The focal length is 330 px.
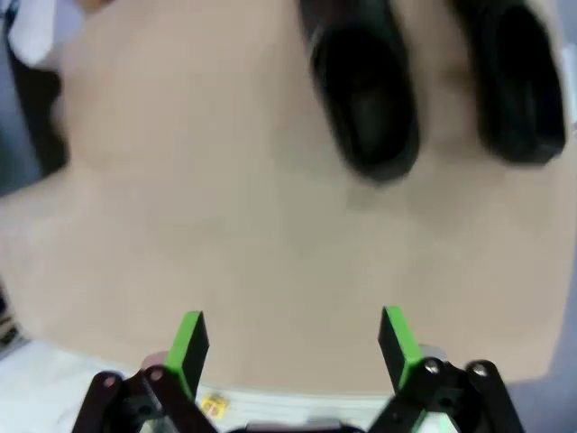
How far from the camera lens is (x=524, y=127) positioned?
19.4 centimetres

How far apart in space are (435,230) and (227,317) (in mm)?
279

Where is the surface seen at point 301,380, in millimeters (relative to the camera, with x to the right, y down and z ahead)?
(18, 215, 411)

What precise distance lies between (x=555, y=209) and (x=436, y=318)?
18.3 cm

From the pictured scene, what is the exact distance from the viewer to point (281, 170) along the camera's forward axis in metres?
0.346

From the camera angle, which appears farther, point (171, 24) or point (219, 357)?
point (219, 357)

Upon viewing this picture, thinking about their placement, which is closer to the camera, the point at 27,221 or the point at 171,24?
the point at 171,24

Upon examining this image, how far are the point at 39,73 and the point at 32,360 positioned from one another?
5.959 feet

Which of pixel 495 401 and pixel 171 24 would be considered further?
pixel 171 24

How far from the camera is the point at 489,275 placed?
30.6 cm

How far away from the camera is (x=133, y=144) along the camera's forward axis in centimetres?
39.6

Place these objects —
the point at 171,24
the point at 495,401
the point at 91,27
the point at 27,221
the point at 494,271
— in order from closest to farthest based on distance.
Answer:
the point at 495,401
the point at 494,271
the point at 171,24
the point at 91,27
the point at 27,221

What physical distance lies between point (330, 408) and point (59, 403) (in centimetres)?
156.0

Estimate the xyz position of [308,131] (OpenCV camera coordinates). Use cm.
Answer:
(2.1, -9.3, 32.7)

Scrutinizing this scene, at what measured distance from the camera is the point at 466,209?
29.9 cm

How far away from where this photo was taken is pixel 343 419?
57.4 cm

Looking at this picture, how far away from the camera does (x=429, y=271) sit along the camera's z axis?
326 millimetres

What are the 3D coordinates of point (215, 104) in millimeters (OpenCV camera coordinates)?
(-84, -134, 349)

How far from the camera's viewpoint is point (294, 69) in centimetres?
31.3

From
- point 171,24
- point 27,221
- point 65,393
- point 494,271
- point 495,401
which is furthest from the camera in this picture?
point 65,393

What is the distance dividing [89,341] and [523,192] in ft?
2.462

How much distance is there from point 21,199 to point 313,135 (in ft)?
2.037

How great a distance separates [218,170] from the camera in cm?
36.9
